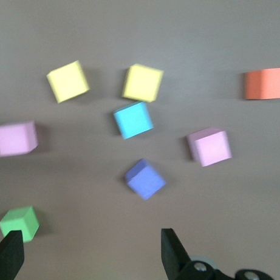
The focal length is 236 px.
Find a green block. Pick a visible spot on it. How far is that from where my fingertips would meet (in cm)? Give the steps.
Where the fingertips would meet: at (92, 232), depth ≈ 16.4 cm
Green block: at (19, 222), depth ≈ 53.0 cm
Forward = object depth - fingertip depth = 53.0 - 16.4 = 36.6 cm
Right of the fingertips ≈ -19.0 cm
Down from the fingertips ≈ 11.2 cm
Distance = √(forward² + right² + down²) = √(36.6² + (-19.0)² + 11.2²) = 42.7 cm
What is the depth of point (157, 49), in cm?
51.0
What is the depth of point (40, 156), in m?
0.56
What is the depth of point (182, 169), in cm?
56.7
